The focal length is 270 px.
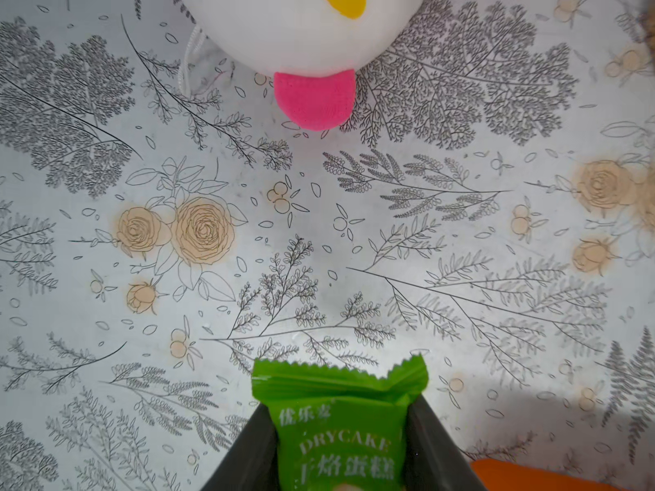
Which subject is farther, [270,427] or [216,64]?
[216,64]

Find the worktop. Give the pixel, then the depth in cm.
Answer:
(68,179), 18.3 cm

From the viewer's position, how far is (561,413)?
16.4 cm

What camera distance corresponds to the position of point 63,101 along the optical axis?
18.1 cm

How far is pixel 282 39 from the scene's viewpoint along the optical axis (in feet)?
0.371

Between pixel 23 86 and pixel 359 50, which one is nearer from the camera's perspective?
pixel 359 50

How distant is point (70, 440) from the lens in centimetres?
18.8

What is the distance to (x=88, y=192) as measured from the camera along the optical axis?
7.16 inches

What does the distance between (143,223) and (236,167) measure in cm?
6.8

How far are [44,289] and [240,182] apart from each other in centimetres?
14.4

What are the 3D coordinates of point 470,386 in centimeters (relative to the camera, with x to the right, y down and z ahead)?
(8.9, 8.2, 16.7)

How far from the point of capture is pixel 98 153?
0.593 ft

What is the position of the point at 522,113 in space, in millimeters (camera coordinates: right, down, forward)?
(116, -73, 160)

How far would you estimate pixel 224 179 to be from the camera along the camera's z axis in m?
0.175

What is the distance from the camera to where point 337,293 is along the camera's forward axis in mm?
172

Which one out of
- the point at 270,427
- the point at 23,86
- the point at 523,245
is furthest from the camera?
the point at 23,86

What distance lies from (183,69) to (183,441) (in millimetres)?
219
